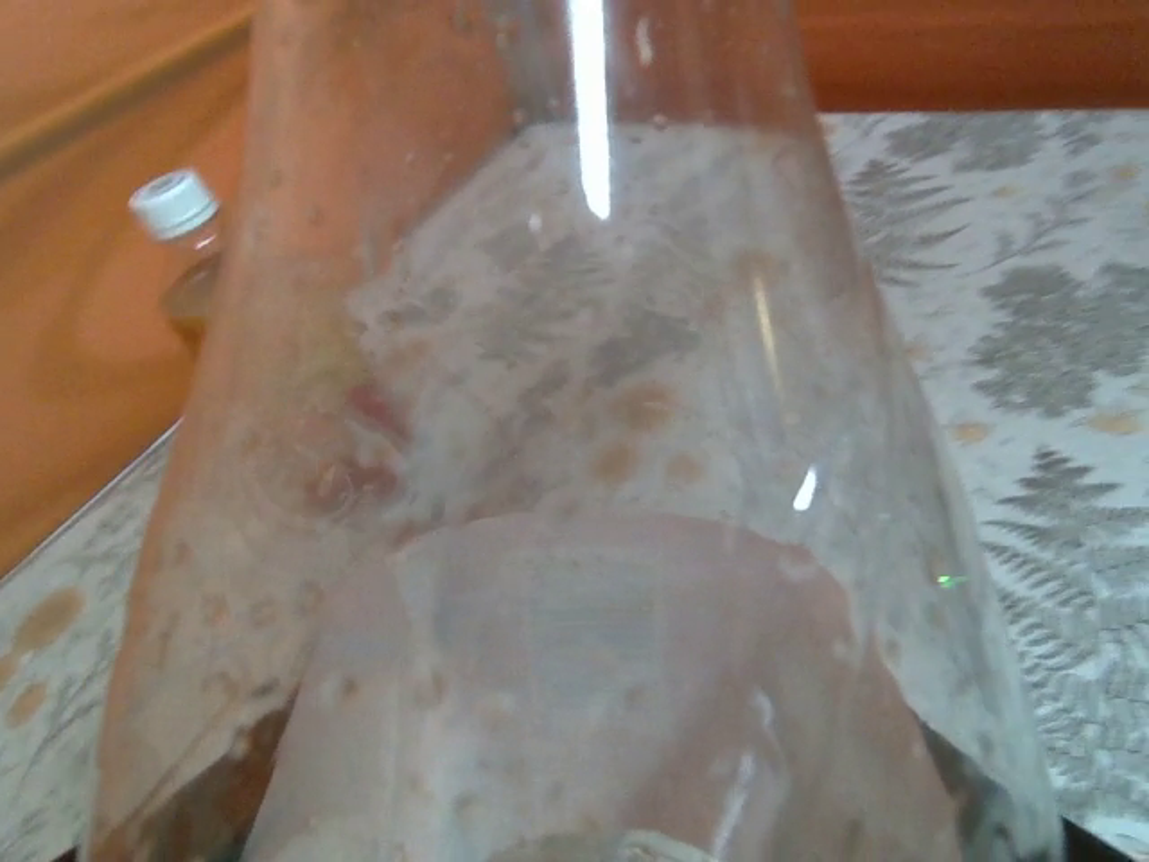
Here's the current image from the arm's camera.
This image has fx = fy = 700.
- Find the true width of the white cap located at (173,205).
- 3 cm
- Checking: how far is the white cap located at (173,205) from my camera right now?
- 29 cm
